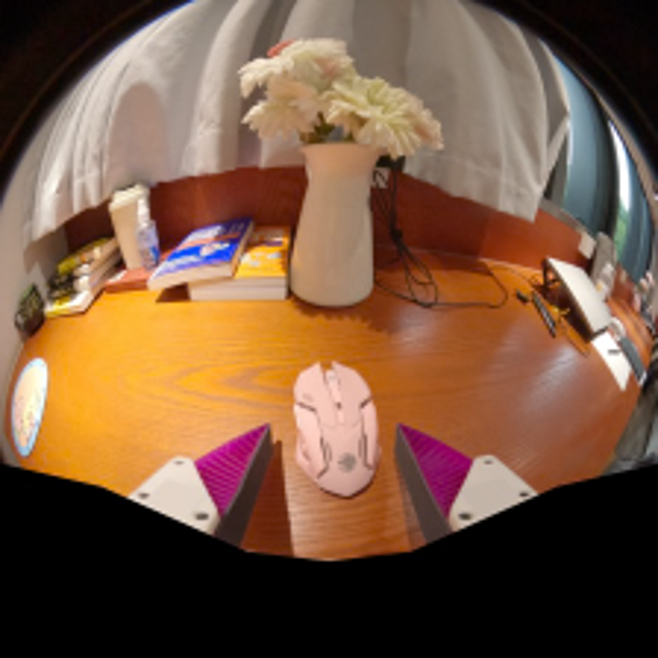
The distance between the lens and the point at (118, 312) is 31.7 centimetres.
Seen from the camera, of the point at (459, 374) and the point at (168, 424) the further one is the point at (459, 374).
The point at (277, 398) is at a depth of 23.9 centimetres.
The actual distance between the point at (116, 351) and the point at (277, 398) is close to 24.5 centimetres.
